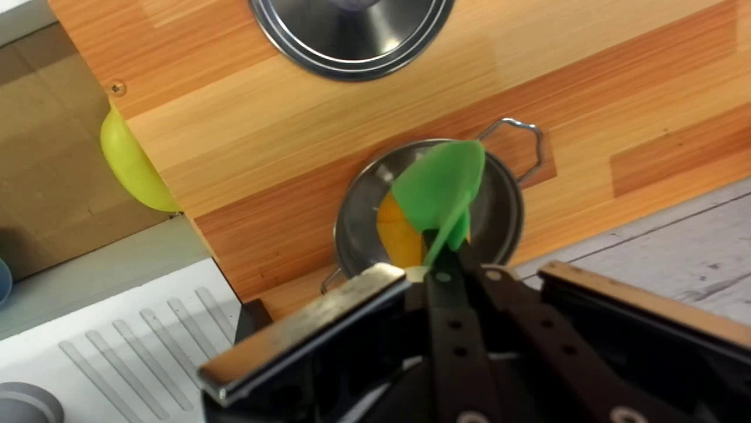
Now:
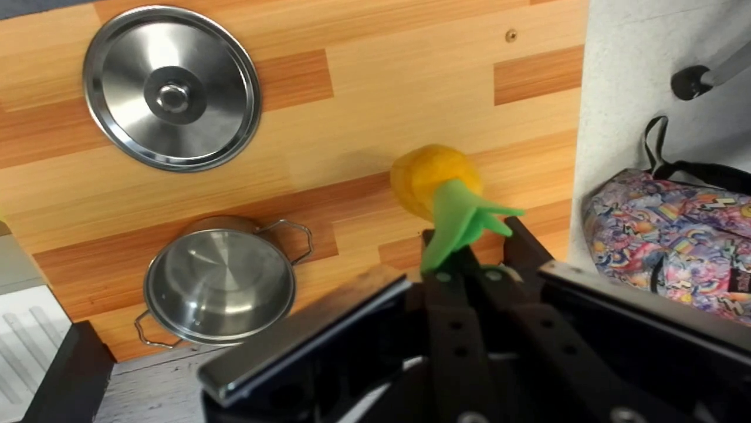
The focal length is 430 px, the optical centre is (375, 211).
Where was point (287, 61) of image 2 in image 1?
out of view
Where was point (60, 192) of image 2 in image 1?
[221, 130]
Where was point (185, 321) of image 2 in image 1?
hidden
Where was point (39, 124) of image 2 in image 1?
[192, 38]
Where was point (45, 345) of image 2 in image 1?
[215, 336]
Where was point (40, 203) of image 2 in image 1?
[200, 149]
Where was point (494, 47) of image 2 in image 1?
out of view
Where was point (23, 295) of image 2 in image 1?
[187, 274]
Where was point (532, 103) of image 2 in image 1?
out of view
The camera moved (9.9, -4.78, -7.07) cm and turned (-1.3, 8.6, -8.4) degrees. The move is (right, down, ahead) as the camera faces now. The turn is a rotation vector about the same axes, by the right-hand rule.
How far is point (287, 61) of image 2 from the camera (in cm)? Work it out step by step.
Match in image 1: out of view, so can't triangulate
Depth by eye ≈ 26.6 cm
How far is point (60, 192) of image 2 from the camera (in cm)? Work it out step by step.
Match in image 1: (221, 130)
Lens distortion: small
With the camera's turn undone = (221, 130) rotated by (1.3, -8.6, 8.4) degrees = (158, 86)
Shift in y = 86 − 192 = -106 px
Pixels from centre = 86 − 211 = -125 px
Depth = (focal length × move down − pixels from centre × move ahead) ÷ shift = (430 × (-4.78) − (-125) × (-7.07)) ÷ (-106) = (-2055.4 − 883.75) ÷ (-106) = -2939.15 ÷ (-106) = 27.7 cm
